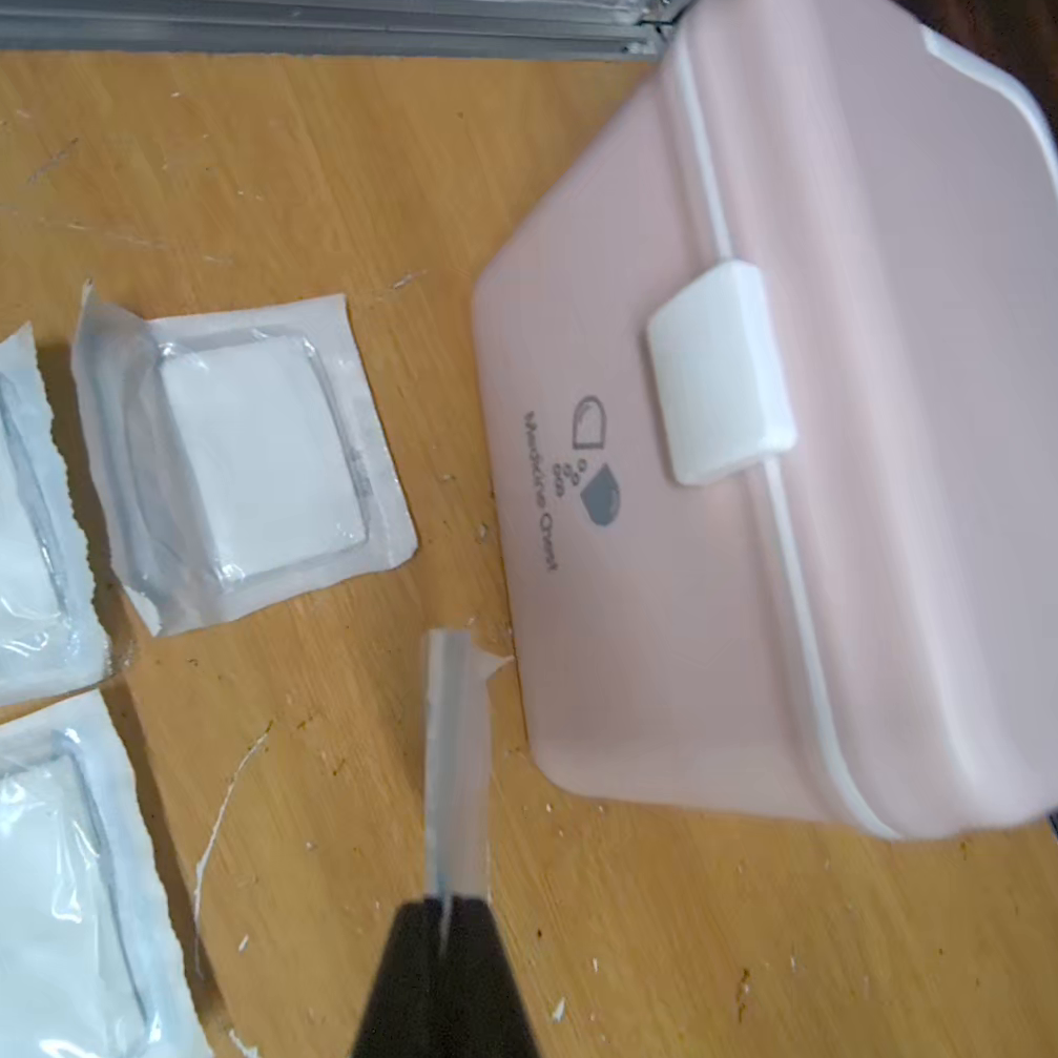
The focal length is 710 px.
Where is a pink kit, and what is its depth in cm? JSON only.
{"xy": [869, 390], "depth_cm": 15.2}
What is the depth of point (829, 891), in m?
0.332
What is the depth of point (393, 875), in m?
0.234
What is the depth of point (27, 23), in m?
0.250
